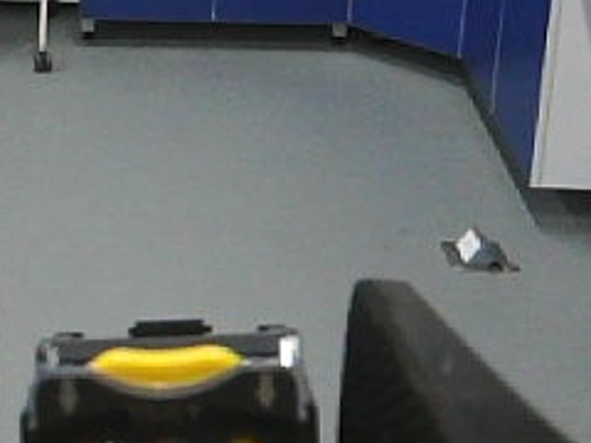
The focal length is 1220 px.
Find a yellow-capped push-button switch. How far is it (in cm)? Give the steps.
Location: (198, 363)
Endpoints: (92, 369), (237, 364)
Apparent size = √((237 − 92)² + (369 − 364)²) = 145 px
Actual size ≈ 1.3 cm
Depth = focal length × actual size ÷ apparent size = 1220 × 1.3 ÷ 145 = 10.9 cm
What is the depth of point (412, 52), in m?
3.502
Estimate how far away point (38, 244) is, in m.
2.403
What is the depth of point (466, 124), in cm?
301.5
